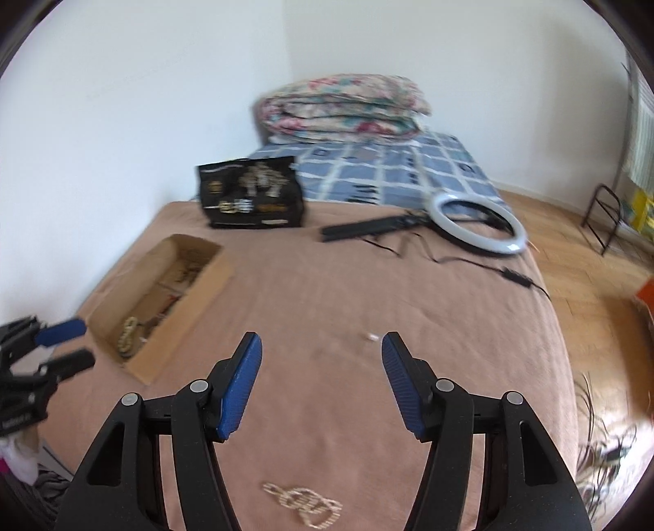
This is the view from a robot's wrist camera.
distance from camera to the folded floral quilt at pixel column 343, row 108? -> It's about 907 mm away.
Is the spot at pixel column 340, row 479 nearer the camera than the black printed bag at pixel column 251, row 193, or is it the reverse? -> The spot at pixel column 340, row 479 is in front.
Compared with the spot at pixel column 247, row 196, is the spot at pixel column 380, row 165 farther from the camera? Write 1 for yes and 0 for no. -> 1
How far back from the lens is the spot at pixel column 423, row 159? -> 827 mm.
